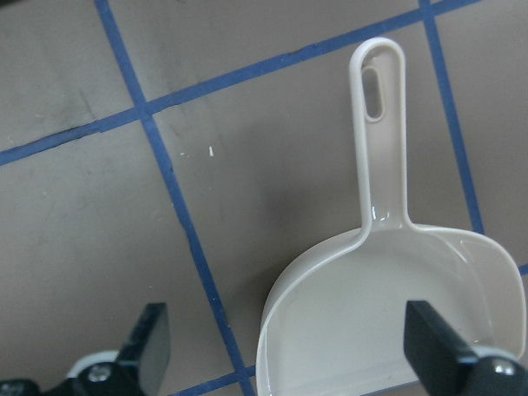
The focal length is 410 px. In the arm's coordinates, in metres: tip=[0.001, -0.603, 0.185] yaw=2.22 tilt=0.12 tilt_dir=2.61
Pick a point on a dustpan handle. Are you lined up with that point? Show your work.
Dustpan handle: at (378, 60)
Where the gripper would land: (251, 219)
Offset right in the image ~ 0.072 m
Offset up in the image ~ 0.111 m
Image right, in the arm's axes = (cos(yaw), sin(yaw)) = (cos(2.22), sin(2.22)) = (-0.605, 0.797)
Image up, in the arm's axes = (-sin(yaw), cos(yaw)) = (-0.797, -0.605)
Move = offset right * image right + offset up * image up = 0.072 * (-0.605, 0.797) + 0.111 * (-0.797, -0.605) = (-0.132, -0.010) m
New position = tip + move = (0.001, -0.603) + (-0.132, -0.010) = (-0.131, -0.613) m
Distance to move = sqrt((-0.132)**2 + (-0.010)**2) = 0.132 m
Lined up (within 0.02 m)? 0.132 >= 0.02, so no
